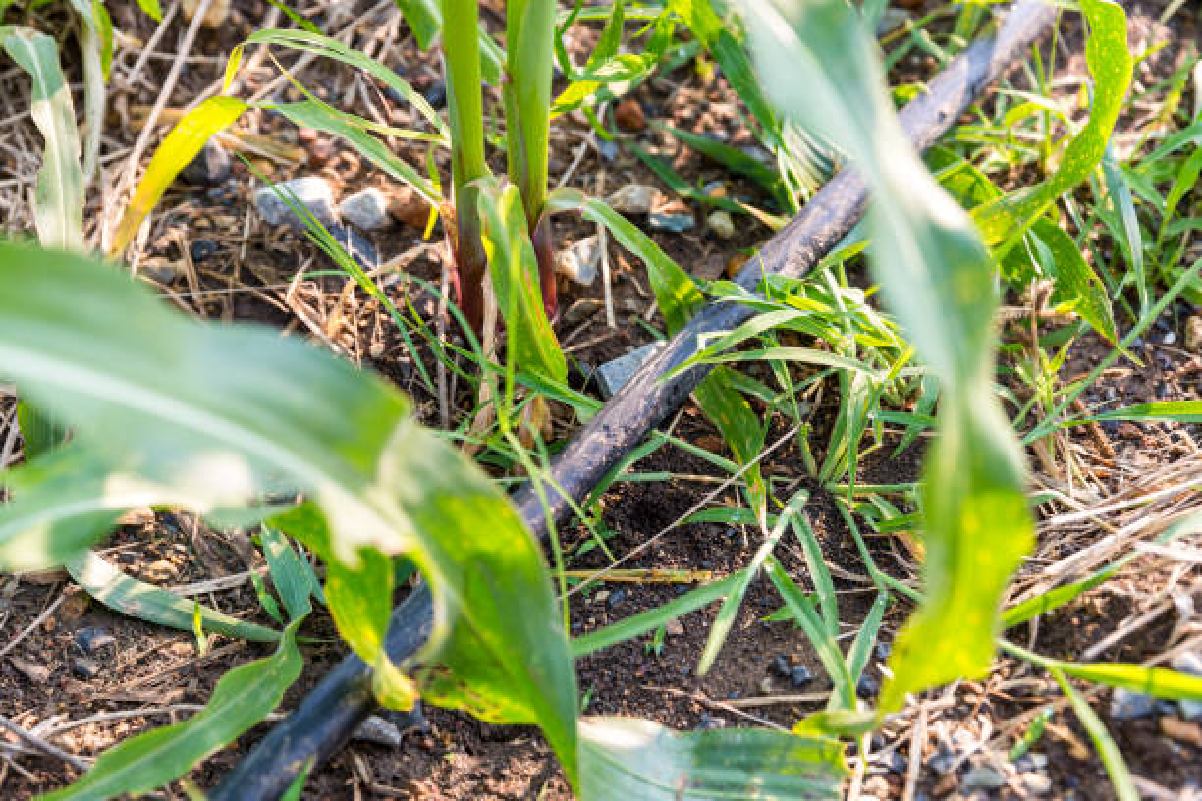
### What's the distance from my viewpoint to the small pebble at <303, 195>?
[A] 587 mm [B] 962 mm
[A] 587 mm

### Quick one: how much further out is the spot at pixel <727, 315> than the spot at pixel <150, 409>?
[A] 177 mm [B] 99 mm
[A] 177 mm

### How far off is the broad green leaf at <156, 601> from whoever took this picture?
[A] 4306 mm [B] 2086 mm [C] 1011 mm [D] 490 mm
[D] 490 mm

